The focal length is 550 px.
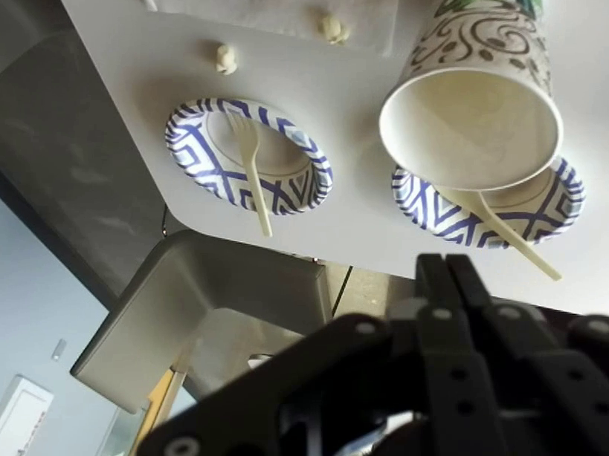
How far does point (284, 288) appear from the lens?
1.508 meters

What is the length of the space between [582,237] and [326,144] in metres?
0.252

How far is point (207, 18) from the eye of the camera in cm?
39.8

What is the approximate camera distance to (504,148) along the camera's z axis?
0.296 meters

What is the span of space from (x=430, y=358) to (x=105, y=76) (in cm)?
46.0

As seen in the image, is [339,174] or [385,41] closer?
[385,41]

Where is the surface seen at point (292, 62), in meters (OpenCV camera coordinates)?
(-0.008, -0.124, 0.411)

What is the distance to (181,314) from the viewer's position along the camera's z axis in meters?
1.606

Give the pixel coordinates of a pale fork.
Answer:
(250, 160)

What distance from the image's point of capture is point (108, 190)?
2.183m

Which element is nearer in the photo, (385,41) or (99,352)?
(385,41)

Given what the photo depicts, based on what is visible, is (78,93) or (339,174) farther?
(78,93)

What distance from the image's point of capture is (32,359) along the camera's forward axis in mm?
2662

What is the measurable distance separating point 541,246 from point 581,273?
0.202ft

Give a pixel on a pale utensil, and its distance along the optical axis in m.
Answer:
[517,240], 0.458 m

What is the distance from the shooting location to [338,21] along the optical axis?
364mm

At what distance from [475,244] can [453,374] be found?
16.26 inches

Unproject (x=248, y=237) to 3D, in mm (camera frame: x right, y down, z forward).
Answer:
(-66, 11, 662)

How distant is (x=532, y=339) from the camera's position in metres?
0.113
